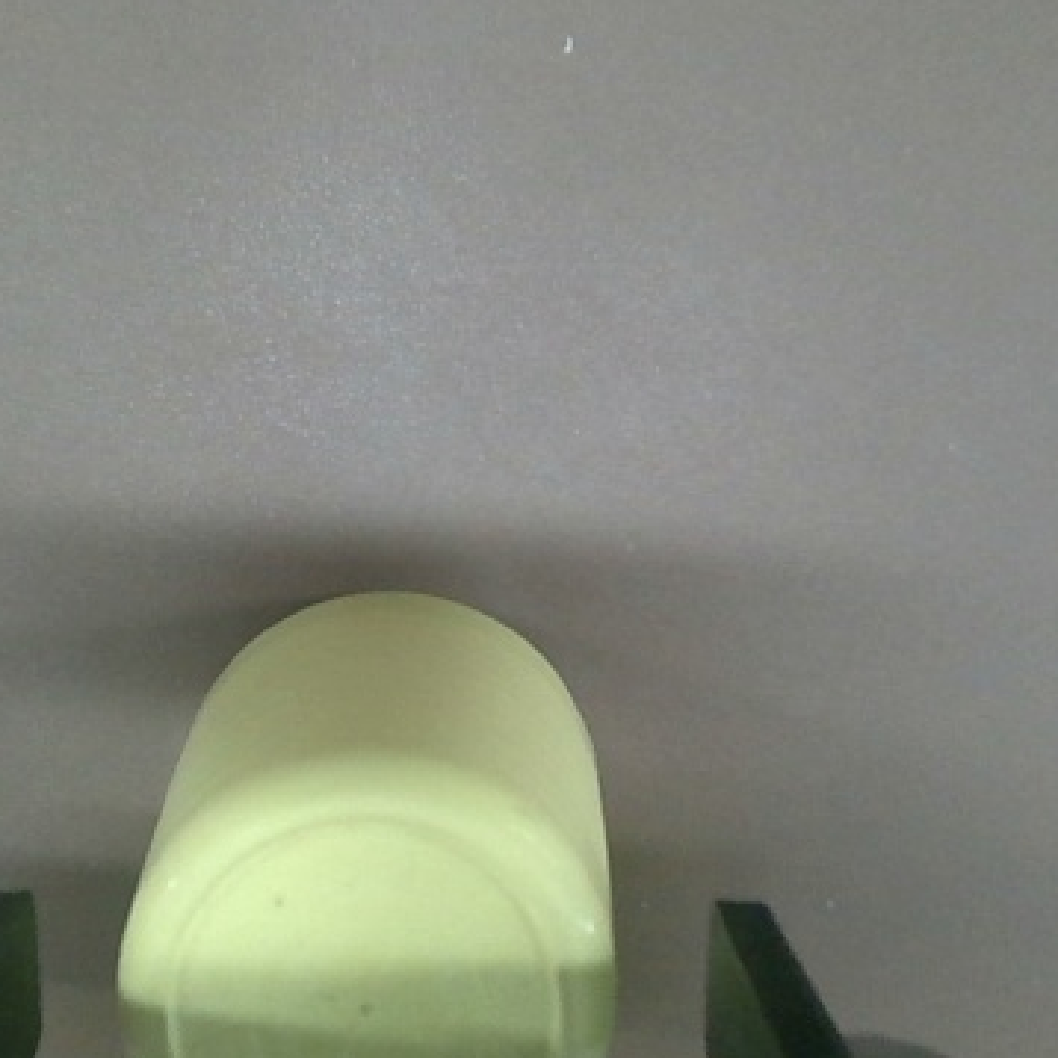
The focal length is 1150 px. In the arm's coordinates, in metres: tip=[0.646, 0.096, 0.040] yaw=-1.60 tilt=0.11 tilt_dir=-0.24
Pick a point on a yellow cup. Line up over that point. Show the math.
Yellow cup: pixel (370, 808)
Where the gripper would land: (384, 929)
Offset right in the picture ≈ 0.000 m
Offset up in the picture ≈ 0.027 m
Picture right, in the arm's axes = (cos(yaw), sin(yaw)) = (cos(-1.60), sin(-1.60)) = (-0.029, -1.000)
Picture up, in the arm's axes = (-sin(yaw), cos(yaw)) = (1.000, -0.029)
Move = offset right · picture right + offset up · picture up = 0.000 · (-0.029, -1.000) + 0.027 · (1.000, -0.029) = (0.027, -0.001) m
New position = tip + move = (0.646, 0.096) + (0.027, -0.001) = (0.673, 0.095) m
Distance to move = √(0.027² + (-0.001)²) = 0.027 m
Lined up to begin with (within 0.02 m)? 0.027 ≥ 0.02, so no
